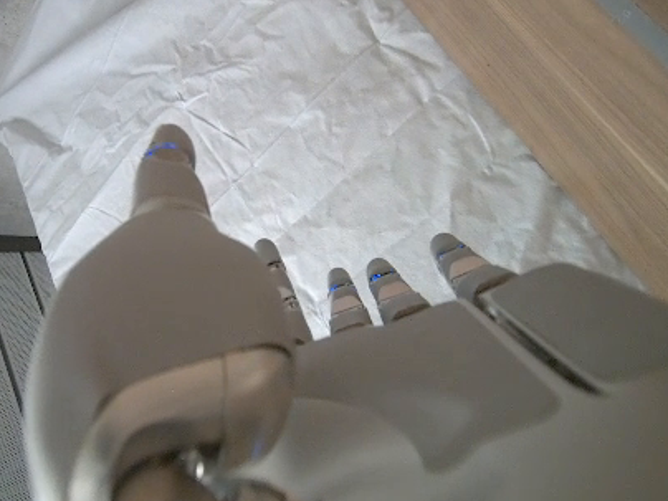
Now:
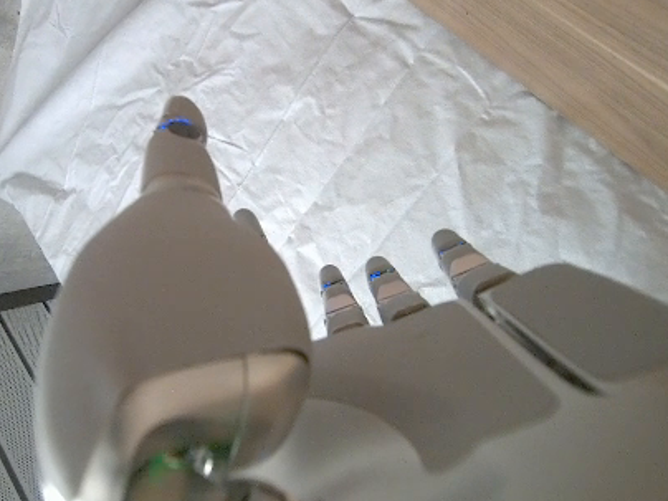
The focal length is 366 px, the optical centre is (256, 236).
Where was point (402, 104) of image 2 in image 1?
[408, 140]
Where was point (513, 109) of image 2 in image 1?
[515, 171]
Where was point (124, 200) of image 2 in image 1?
[117, 172]
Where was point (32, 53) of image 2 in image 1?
[55, 2]
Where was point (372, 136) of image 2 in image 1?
[374, 164]
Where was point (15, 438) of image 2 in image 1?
out of view
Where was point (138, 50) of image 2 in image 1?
[161, 24]
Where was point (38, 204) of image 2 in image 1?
[32, 154]
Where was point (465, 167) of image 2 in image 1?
[457, 217]
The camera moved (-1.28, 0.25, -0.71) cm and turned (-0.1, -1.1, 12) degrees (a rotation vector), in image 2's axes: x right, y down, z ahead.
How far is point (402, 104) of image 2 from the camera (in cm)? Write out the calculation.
Match in image 1: (408, 140)
Lens distortion: small, but non-square pixels can throw off triangulation
Estimated depth ≈ 51.2 cm
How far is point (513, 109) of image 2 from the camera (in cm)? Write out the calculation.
Match in image 1: (515, 171)
Lens distortion: small, but non-square pixels can throw off triangulation
Estimated depth ≈ 46.0 cm
